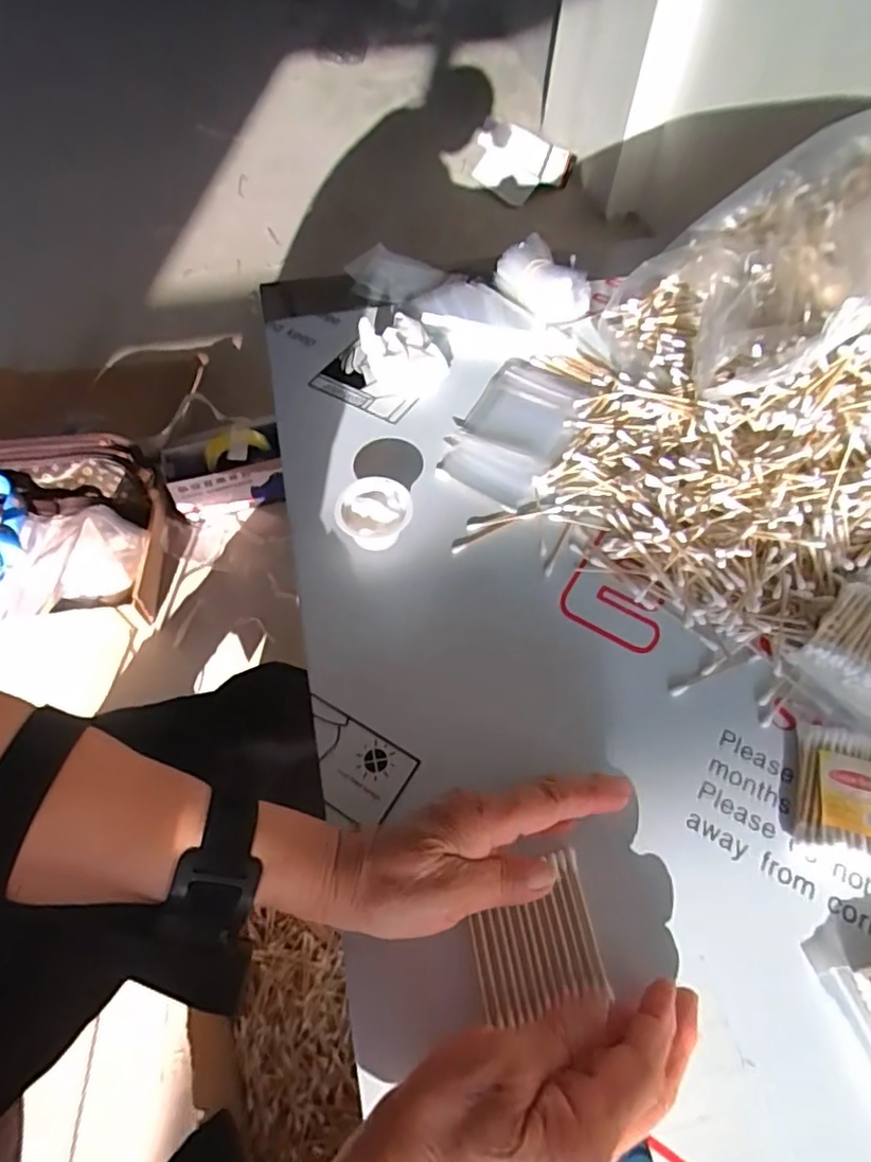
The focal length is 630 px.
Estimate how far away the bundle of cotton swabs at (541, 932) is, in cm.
32.7
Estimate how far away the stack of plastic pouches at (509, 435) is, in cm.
51.8
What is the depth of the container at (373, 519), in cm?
45.8
